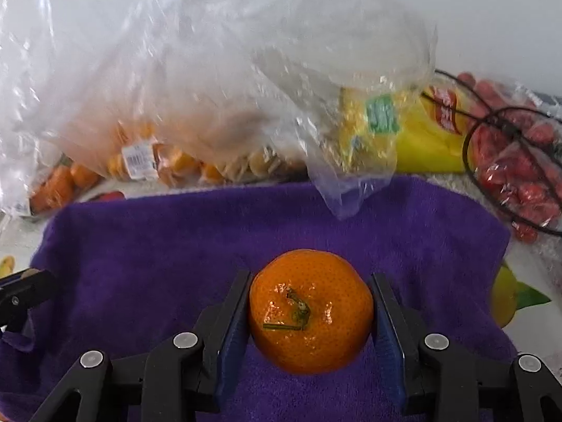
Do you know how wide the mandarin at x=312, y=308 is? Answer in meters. ~0.039 meters
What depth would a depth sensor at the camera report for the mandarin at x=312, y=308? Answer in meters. ~0.091 meters
